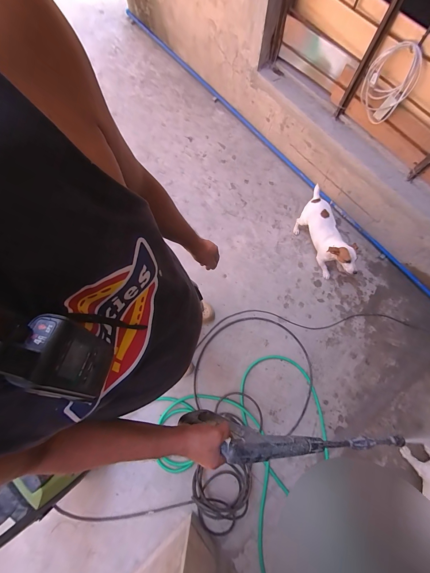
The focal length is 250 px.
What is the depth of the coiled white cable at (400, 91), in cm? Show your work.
Edge pixels: (419, 46), (364, 108)
Physical span ≈ 37.8 cm
Apparent span = √((419 − 364)² + (108 − 46)²) = 83 px
Depth = focal length × physical span ÷ apparent span = 250 × 37.8 ÷ 83 = 113.9 cm
